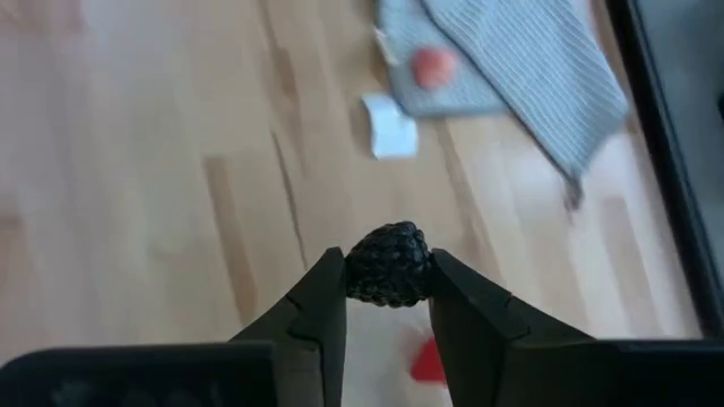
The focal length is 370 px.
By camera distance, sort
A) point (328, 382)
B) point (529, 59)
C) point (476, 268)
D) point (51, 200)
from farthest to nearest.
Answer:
point (529, 59) → point (476, 268) → point (51, 200) → point (328, 382)

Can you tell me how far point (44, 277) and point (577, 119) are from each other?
1.314ft

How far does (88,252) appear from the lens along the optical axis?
0.191 meters

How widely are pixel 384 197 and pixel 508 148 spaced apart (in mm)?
122

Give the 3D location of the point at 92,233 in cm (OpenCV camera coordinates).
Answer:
(-14.2, 1.7, 19.3)

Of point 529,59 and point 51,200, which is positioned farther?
point 529,59

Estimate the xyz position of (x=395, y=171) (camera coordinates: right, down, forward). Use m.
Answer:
(0.026, -0.022, 0.261)

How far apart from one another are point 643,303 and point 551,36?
0.260m

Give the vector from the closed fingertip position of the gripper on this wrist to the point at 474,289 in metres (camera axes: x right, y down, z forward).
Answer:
(0.014, 0.000, -0.032)

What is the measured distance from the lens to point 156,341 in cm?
19.7

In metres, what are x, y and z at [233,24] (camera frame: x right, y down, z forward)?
(-0.081, -0.115, 0.236)

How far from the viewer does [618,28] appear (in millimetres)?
368

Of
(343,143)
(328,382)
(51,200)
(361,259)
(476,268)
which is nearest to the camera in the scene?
(328,382)

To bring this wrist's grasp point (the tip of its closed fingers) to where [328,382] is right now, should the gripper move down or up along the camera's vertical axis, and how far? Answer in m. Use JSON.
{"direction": "down", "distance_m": 0.017}

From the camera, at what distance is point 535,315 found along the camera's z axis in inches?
2.60

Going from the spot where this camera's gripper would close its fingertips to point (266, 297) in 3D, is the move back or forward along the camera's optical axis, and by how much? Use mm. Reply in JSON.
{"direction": "forward", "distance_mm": 110}

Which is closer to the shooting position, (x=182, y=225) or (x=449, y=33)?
(x=182, y=225)

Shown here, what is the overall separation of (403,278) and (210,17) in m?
0.219

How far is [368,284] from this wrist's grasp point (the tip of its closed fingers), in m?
0.012

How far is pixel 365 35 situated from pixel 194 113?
134 millimetres

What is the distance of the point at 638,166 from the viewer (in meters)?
0.358

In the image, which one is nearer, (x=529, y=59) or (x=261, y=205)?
(x=261, y=205)

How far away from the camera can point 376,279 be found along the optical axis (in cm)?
10.0

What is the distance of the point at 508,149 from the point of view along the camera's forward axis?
30.1cm

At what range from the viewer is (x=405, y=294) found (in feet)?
0.325

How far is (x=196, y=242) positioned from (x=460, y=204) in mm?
184

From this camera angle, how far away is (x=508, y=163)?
29.9cm
